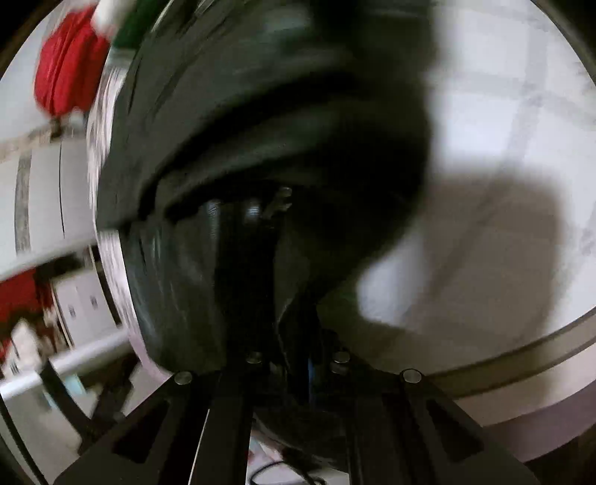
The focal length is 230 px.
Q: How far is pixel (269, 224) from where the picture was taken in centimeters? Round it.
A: Maybe 11 cm.
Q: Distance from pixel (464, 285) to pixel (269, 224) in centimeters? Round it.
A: roughly 11 cm
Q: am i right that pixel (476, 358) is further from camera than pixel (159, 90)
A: No
